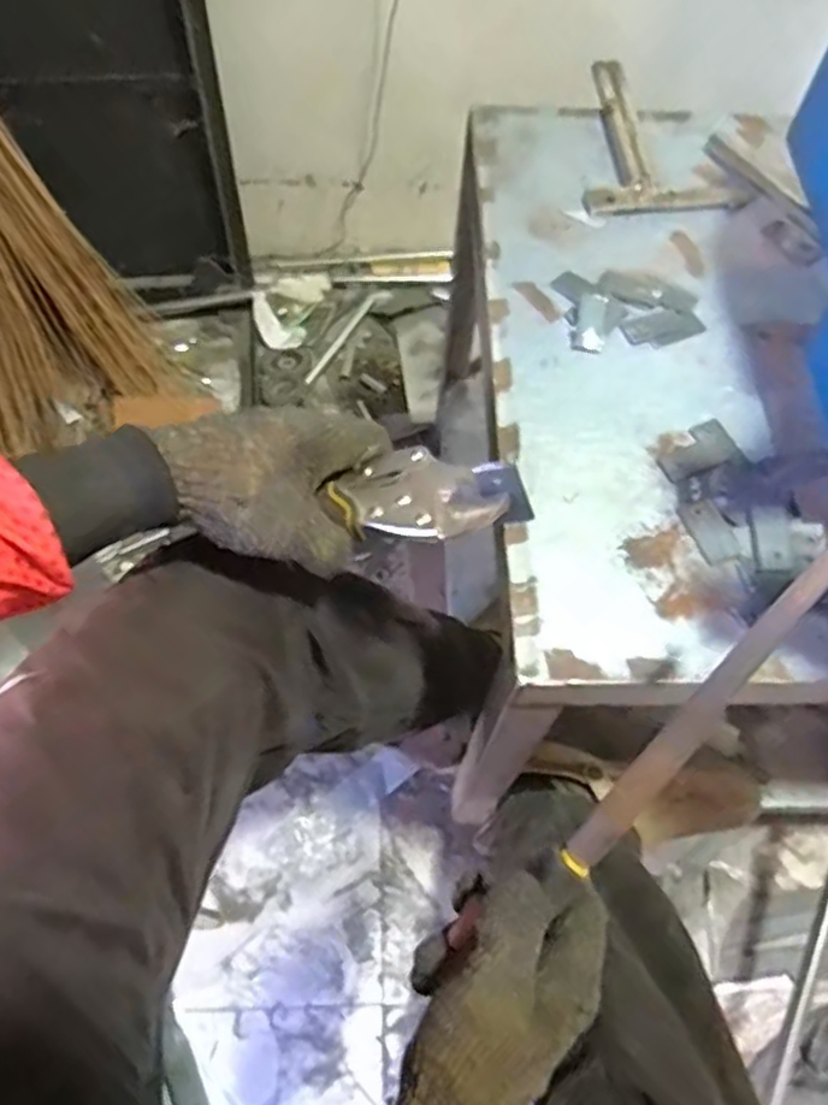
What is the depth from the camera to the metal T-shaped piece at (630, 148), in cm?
75.1
